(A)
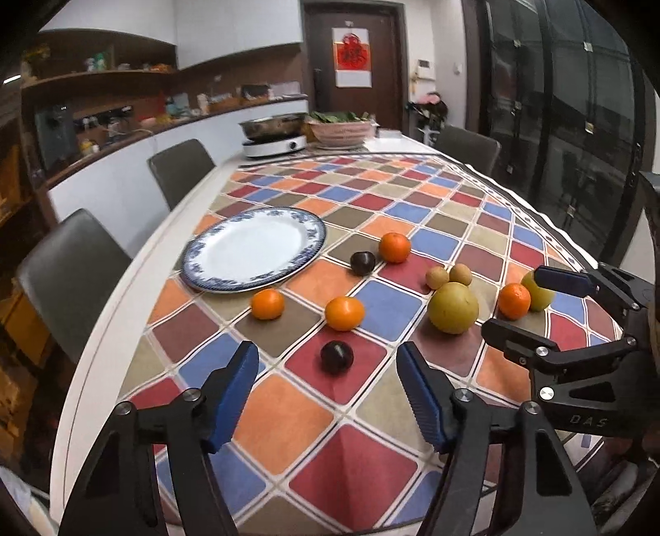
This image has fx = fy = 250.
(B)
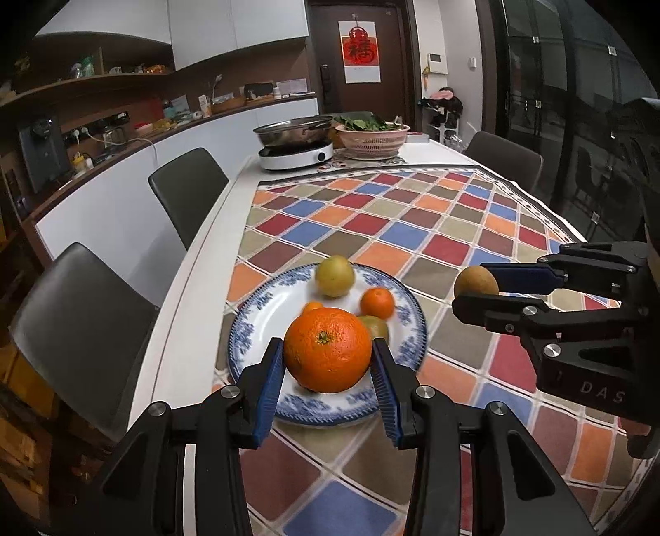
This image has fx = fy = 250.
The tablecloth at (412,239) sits 0.394 m from the camera.
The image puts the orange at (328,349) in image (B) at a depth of 0.105 m.
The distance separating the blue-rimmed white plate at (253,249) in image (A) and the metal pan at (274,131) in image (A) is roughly 0.637 m.
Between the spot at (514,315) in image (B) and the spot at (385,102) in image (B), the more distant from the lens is the spot at (385,102) in image (B).
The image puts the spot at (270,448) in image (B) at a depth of 0.185 m.
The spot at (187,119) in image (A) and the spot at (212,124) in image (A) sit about 0.244 m from each other.
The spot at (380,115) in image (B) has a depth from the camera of 2.000 m.
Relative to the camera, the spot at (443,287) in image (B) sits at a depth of 0.308 m.
